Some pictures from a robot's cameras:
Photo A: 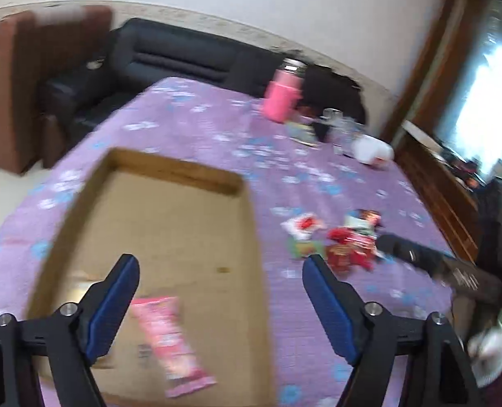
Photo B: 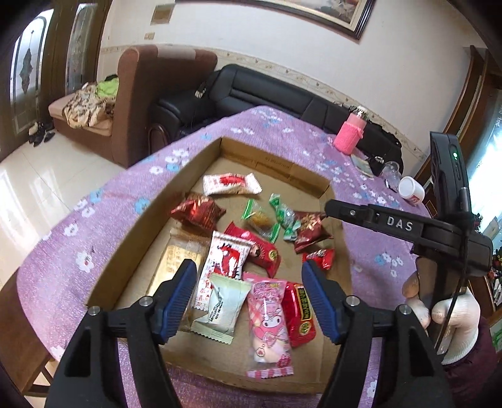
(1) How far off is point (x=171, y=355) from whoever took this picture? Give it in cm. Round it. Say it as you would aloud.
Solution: eleven centimetres
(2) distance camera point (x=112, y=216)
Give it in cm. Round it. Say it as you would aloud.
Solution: seventeen centimetres
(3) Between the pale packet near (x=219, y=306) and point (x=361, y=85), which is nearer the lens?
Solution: the pale packet near (x=219, y=306)
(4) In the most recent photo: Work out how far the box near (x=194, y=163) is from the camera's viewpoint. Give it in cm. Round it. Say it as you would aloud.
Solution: twenty-four centimetres
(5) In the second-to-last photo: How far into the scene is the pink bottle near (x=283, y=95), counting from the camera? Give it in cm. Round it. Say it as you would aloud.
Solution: sixty-four centimetres
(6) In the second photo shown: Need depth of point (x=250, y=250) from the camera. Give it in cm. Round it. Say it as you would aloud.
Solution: eighteen centimetres
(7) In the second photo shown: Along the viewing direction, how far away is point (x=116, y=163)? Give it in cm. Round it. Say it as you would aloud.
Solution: one hundred twenty-five centimetres
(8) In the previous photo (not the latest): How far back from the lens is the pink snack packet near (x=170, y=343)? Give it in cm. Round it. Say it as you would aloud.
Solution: eighteen centimetres
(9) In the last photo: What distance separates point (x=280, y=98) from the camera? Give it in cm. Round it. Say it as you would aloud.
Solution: one hundred thirty-five centimetres
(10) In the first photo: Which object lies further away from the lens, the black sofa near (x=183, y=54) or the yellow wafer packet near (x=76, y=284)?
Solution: the black sofa
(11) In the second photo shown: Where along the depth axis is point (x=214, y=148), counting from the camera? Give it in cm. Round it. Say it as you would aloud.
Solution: twenty-nine centimetres
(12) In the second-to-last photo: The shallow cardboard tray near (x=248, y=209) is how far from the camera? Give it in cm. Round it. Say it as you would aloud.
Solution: thirty-three centimetres
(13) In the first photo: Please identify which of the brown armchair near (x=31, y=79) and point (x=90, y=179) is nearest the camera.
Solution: point (x=90, y=179)
